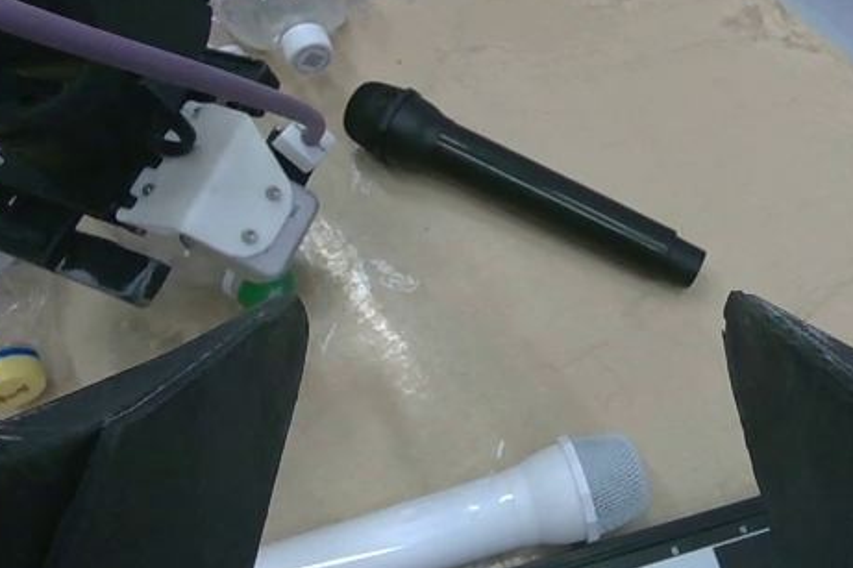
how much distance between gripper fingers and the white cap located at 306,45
353 millimeters
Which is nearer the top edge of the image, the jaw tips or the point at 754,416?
the jaw tips
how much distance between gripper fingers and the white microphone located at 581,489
208 millimeters
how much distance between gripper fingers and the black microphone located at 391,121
303 millimeters
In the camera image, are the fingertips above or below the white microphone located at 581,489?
above
